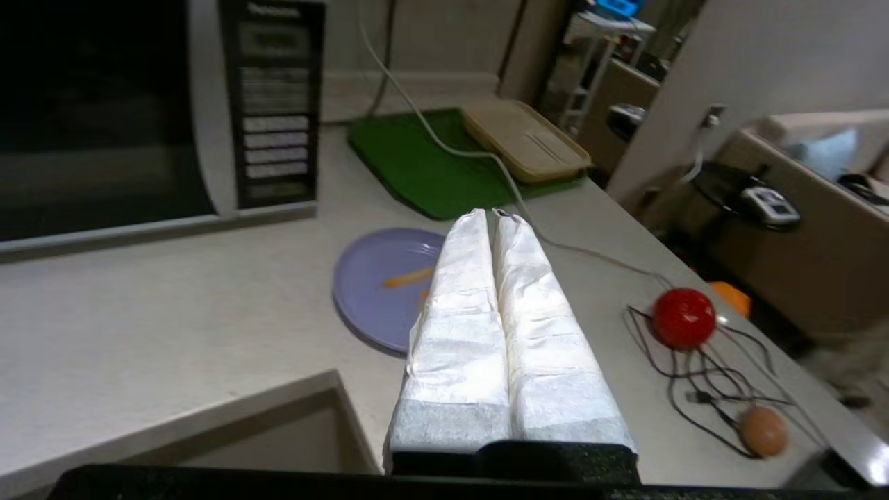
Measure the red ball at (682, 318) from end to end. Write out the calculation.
Physical span ≈ 7.7 cm
Edges: (667, 346), (698, 291)
Span in the image = √((698 − 667)² + (346 − 291)²) = 63 px
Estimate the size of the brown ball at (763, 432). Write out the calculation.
Physical span ≈ 4.6 cm
Edges: (748, 446), (780, 418)
Span in the image = √((780 − 748)² + (446 − 418)²) = 43 px
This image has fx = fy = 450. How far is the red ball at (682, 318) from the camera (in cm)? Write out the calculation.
Distance = focal length × physical span ÷ span in the image = 450 × 7.7 ÷ 63 = 55.0 cm
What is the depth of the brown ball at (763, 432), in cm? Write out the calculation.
Distance = focal length × physical span ÷ span in the image = 450 × 4.6 ÷ 43 = 48.1 cm
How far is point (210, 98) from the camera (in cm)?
42.7
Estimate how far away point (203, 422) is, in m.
0.40
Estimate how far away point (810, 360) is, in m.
1.39
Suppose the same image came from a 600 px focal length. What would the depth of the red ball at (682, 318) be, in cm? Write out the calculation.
Distance = focal length × physical span ÷ span in the image = 600 × 7.7 ÷ 63 = 73.3 cm
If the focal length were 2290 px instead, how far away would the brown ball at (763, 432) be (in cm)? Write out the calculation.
Distance = focal length × physical span ÷ span in the image = 2290 × 4.6 ÷ 43 = 245.0 cm
